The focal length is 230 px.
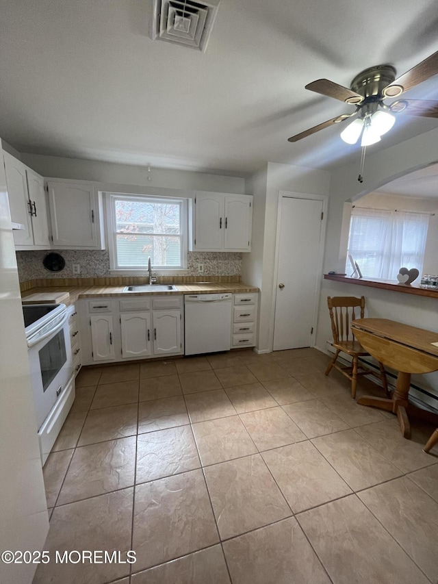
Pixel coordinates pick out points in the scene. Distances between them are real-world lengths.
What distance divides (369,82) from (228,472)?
2.54 m

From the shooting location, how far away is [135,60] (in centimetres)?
131

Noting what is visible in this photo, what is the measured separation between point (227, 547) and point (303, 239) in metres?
2.98

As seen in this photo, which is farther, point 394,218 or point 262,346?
point 394,218

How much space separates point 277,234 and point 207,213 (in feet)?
3.17

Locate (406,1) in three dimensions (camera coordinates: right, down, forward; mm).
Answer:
(789, -1222, 970)

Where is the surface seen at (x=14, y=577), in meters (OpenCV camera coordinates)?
(-0.72, 1.01, 0.81)

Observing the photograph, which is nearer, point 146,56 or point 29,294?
point 146,56

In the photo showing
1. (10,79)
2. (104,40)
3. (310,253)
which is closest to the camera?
(104,40)

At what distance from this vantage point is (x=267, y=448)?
5.49 feet

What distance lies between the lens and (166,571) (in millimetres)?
1022

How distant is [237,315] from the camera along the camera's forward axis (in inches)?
123

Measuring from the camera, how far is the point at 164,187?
3.02 meters

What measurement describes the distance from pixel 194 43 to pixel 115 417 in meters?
2.57

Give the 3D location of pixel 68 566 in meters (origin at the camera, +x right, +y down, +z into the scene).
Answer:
(-0.68, 1.23, 1.03)

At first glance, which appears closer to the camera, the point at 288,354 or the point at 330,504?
the point at 330,504

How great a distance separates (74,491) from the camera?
1346 millimetres

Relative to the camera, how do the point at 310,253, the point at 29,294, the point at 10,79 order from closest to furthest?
1. the point at 10,79
2. the point at 29,294
3. the point at 310,253

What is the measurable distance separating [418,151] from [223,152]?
1.82 meters

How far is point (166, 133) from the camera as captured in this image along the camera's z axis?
2.15 m

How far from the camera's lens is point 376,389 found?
8.09 ft

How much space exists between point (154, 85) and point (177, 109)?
28 cm

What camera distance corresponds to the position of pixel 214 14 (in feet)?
3.34
